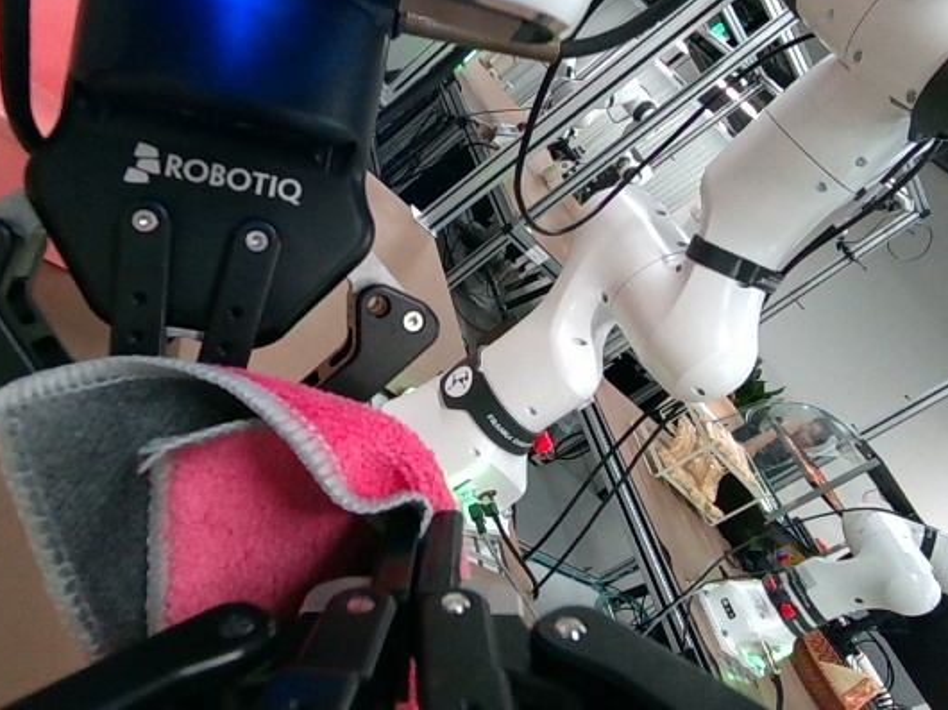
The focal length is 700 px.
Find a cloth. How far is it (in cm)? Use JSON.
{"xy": [181, 487], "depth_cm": 15.4}
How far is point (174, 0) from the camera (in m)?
0.162
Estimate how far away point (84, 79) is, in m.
0.165
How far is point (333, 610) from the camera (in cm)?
11.6
